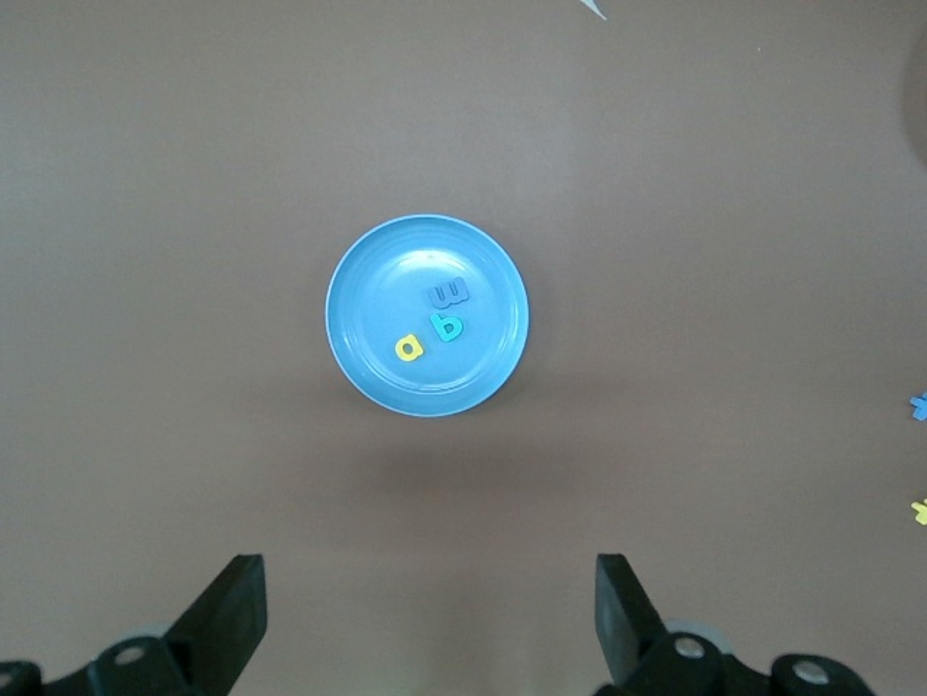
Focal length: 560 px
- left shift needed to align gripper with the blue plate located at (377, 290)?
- yes
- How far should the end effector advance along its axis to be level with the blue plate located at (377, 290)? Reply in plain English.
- It's 40.3 cm.
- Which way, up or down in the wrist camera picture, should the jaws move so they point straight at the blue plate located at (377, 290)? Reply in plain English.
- It's up.
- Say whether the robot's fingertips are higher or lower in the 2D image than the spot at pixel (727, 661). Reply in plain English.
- The robot's fingertips are higher in the 2D image.
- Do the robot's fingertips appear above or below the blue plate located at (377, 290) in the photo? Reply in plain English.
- In the photo, the robot's fingertips are below the blue plate located at (377, 290).
